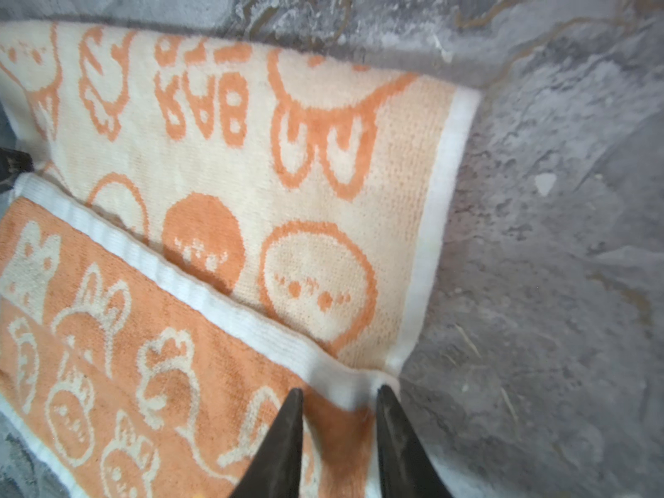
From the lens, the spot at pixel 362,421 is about 9.2 centimetres away.
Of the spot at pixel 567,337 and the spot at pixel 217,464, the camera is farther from the spot at pixel 217,464.
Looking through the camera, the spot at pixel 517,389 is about 8.4 centimetres away.
